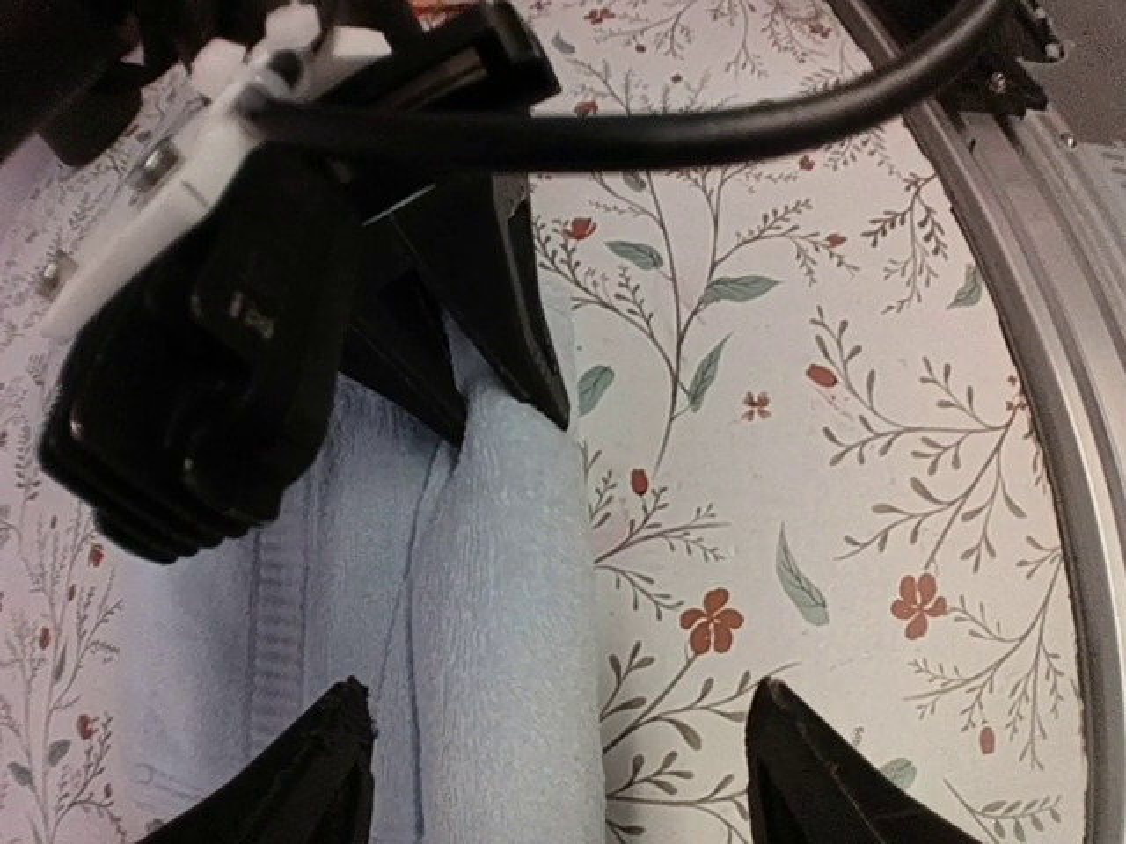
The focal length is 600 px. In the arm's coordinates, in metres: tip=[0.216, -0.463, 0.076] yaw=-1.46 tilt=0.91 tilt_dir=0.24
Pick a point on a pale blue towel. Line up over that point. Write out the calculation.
Pale blue towel: pixel (479, 711)
Spot straight below the gripper: (586, 709)
Offset right in the image ≈ -0.022 m
Offset up in the image ≈ 0.000 m
Image right, in the arm's axes = (cos(yaw), sin(yaw)) = (cos(-1.46), sin(-1.46)) = (0.111, -0.994)
Image up, in the arm's axes = (-sin(yaw), cos(yaw)) = (0.994, 0.111)
Move = offset right × image right + offset up × image up = -0.022 × (0.111, -0.994) + 0.000 × (0.994, 0.111) = (-0.002, 0.022) m
Target = tip + move = (0.216, -0.463) + (-0.002, 0.022) = (0.214, -0.441) m
Length of the move = √((-0.002)² + 0.022²) = 0.022 m
Already lined up (within 0.02 m)? 0.022 ≥ 0.02, so no
